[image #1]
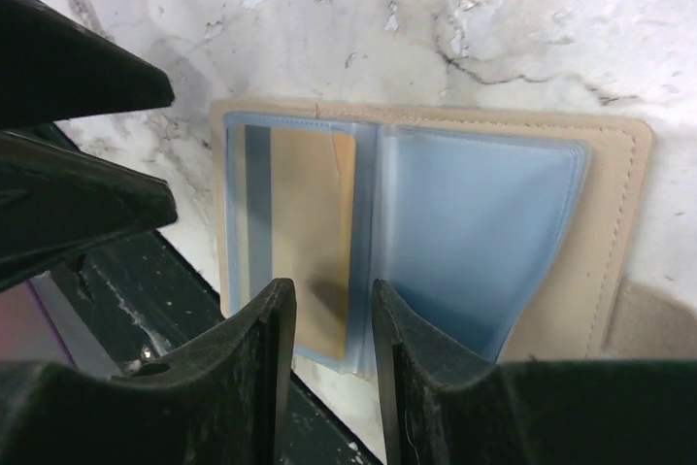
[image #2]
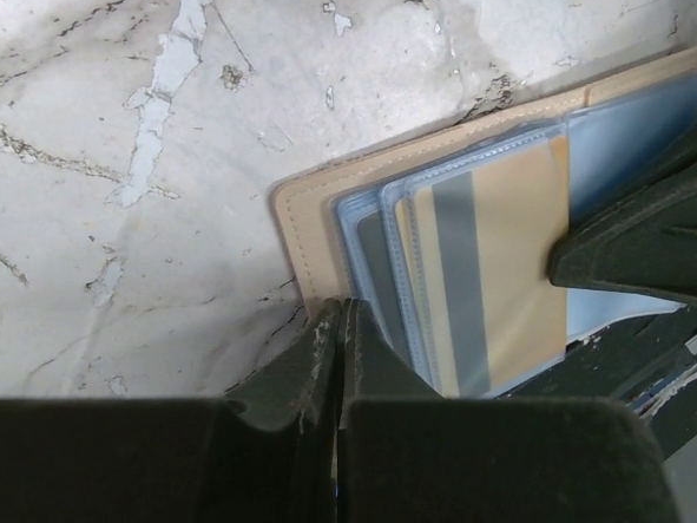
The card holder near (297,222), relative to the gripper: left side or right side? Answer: Relative to the gripper, the card holder near (297,222) is on the left.
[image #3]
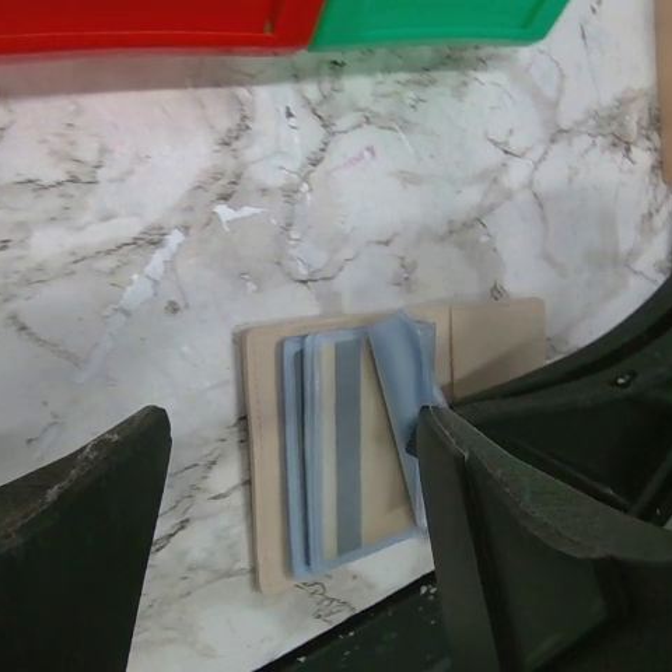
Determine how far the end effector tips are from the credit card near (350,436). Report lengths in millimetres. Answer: The Euclidean distance from the gripper fingertips to the credit card near (350,436) is 91 mm.
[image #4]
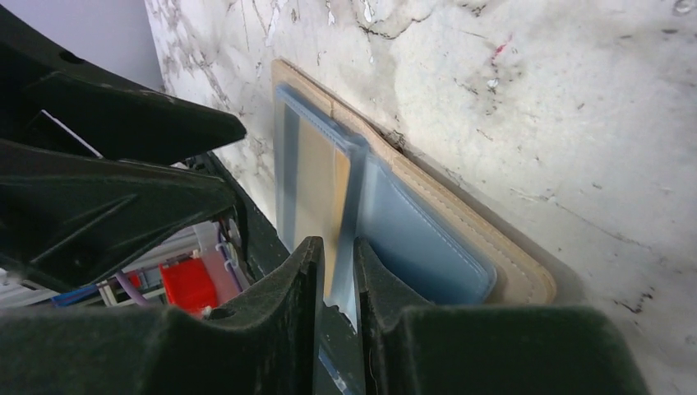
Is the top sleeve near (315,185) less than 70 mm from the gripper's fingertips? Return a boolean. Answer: true
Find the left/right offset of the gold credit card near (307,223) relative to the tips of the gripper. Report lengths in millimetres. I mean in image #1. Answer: The horizontal offset in the image from the tool tip to the gold credit card near (307,223) is 10 mm to the left.
